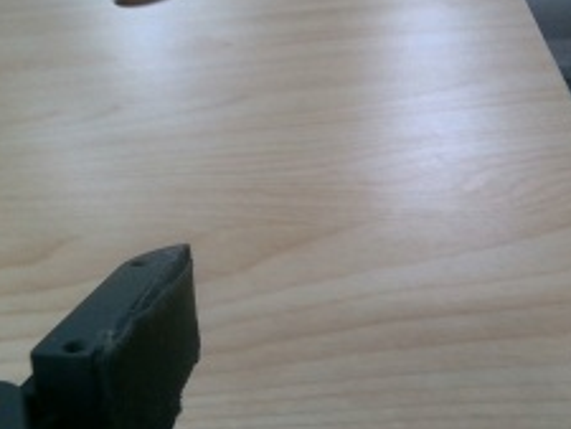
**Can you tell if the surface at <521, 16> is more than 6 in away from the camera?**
yes

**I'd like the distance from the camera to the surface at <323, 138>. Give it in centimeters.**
23.8 cm

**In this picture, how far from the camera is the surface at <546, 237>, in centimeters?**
17.1 cm

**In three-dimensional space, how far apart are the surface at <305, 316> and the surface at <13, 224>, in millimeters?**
134 mm

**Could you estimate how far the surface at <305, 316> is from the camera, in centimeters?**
16.8 cm

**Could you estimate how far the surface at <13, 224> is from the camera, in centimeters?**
23.3 cm

